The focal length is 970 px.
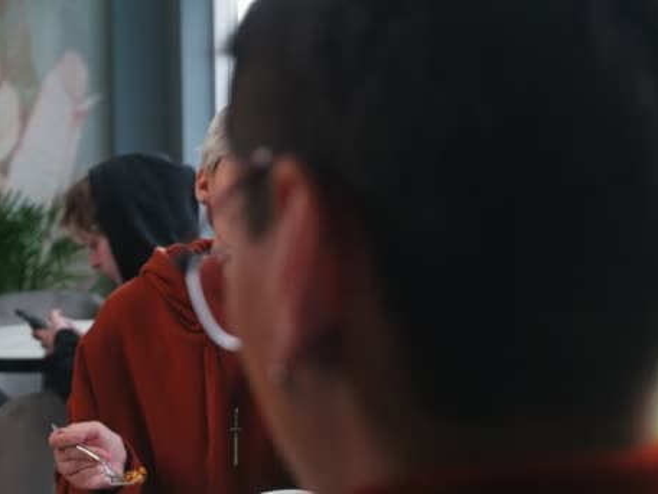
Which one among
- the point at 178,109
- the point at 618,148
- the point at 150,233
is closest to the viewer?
the point at 618,148

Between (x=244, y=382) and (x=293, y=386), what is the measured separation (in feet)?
3.58

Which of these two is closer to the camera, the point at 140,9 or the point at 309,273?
the point at 309,273

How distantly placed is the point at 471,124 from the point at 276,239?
0.34 feet

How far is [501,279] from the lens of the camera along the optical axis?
408 mm

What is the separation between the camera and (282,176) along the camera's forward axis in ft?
1.40

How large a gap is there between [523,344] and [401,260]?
0.06m

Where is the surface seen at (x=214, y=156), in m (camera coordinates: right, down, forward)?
(-0.18, -0.14, 1.55)

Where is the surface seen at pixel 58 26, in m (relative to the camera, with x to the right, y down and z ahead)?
(-1.34, -1.09, 4.78)

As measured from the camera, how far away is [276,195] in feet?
1.43

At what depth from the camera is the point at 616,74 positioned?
0.40m

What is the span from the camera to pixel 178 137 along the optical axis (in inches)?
183

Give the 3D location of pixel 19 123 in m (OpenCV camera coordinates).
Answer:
(-1.52, -0.61, 4.74)

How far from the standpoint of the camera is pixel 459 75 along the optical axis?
1.29ft

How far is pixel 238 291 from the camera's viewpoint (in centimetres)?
48

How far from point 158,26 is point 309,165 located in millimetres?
4579

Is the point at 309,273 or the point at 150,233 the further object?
the point at 150,233

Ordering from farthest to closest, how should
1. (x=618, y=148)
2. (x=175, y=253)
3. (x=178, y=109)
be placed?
(x=178, y=109) → (x=175, y=253) → (x=618, y=148)

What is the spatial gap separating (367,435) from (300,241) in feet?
0.32

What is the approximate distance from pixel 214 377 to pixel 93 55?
364 cm

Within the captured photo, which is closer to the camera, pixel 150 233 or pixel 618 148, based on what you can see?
pixel 618 148

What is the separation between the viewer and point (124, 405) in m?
1.55

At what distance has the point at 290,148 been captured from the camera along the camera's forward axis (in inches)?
17.0
